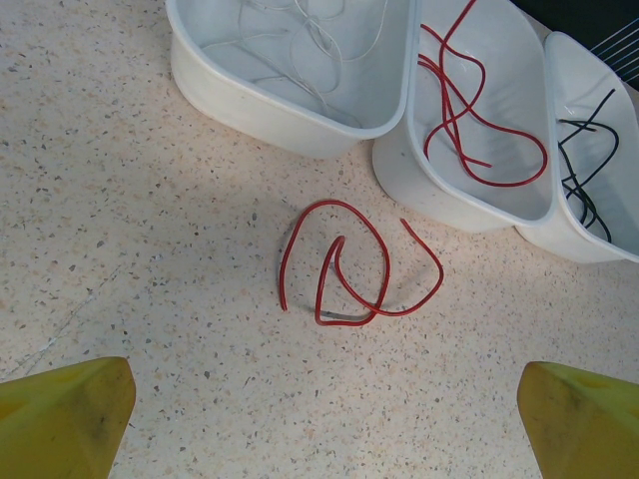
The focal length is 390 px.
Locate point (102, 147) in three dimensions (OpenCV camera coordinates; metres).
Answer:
(-0.131, -0.056, 0.233)

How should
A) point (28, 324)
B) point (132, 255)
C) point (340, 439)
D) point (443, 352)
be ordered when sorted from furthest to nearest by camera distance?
point (443, 352), point (340, 439), point (132, 255), point (28, 324)

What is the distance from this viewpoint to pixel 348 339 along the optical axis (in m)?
0.276

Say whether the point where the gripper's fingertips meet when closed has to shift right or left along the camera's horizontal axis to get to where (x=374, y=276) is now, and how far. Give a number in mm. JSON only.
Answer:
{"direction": "right", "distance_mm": 42}

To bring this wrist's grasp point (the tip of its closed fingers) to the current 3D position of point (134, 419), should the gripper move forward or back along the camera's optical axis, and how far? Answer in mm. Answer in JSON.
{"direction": "forward", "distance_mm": 111}

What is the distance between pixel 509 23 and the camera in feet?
1.292

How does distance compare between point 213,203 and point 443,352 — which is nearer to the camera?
point 213,203

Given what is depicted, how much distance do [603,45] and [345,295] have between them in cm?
61.1

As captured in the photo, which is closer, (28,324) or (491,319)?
(28,324)

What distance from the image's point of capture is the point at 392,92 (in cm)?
28.1

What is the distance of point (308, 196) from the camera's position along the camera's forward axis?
29.2 cm

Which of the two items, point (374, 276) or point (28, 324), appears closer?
point (28, 324)

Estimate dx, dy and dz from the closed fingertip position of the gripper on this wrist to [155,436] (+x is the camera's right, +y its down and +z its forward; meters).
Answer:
(-0.090, 0.072, 0.114)

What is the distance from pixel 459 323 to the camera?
32.8 centimetres

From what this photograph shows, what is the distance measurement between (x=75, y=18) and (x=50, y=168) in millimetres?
105

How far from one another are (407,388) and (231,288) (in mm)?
151

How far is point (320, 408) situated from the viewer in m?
0.253

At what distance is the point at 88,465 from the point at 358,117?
0.928ft

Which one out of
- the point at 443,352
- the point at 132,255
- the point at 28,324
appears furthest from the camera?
the point at 443,352

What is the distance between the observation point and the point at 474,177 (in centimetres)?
38.2

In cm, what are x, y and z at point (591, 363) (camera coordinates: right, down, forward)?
(28.1, 12.9, 39.7)

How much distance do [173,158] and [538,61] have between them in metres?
0.365

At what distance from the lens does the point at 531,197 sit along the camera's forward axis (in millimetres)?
340

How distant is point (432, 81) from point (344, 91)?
0.384 feet

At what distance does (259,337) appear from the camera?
24.7 cm

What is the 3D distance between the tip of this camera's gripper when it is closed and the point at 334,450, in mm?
188

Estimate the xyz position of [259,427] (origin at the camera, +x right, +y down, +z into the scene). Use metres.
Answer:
(-0.036, 0.114, 0.233)
